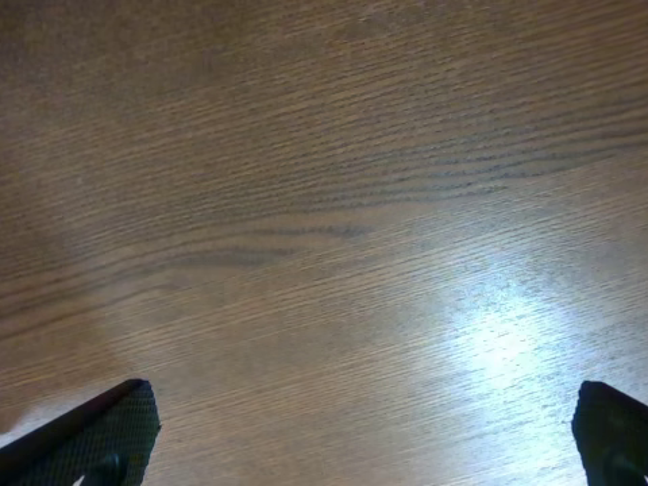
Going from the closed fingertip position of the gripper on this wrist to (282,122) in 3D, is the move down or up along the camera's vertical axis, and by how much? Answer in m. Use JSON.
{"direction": "up", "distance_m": 0.090}

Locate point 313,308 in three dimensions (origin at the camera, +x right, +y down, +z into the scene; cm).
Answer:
(-0.5, 3.5, 23.5)

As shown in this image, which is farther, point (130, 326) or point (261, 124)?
point (130, 326)

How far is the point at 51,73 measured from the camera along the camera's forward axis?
19.6 centimetres

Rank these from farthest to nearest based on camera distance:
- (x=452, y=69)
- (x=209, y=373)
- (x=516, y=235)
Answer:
(x=209, y=373), (x=516, y=235), (x=452, y=69)

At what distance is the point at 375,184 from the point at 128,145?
11.6 cm

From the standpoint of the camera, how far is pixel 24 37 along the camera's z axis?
192 millimetres

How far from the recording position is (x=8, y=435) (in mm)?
255

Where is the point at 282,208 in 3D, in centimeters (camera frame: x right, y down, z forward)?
(-2.0, -1.7, 21.8)

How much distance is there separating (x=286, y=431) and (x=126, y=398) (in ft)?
0.629

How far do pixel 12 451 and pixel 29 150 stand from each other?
0.589 ft

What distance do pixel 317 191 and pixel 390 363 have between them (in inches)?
4.25

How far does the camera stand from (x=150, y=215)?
0.217 m

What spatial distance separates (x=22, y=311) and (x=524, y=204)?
26.1 cm

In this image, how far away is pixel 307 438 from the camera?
0.263 m

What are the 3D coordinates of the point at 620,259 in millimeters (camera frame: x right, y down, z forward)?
(166, 10, 231)

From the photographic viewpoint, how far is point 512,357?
0.250 metres

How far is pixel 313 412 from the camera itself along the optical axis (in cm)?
25.7

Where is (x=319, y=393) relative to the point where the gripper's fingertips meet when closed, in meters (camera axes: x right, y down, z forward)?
(-0.010, 0.052, 0.158)

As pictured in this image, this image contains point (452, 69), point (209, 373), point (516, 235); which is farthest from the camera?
point (209, 373)

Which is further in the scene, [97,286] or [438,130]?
[97,286]

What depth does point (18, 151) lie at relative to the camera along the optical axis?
0.207m

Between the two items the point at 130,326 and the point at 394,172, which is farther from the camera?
the point at 130,326

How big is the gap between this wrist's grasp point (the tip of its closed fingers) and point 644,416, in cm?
5.3

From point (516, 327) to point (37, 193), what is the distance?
10.04 inches

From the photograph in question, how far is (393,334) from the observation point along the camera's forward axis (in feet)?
0.793

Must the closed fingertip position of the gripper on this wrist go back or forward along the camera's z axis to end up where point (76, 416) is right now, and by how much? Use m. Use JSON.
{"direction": "back", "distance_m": 0.017}
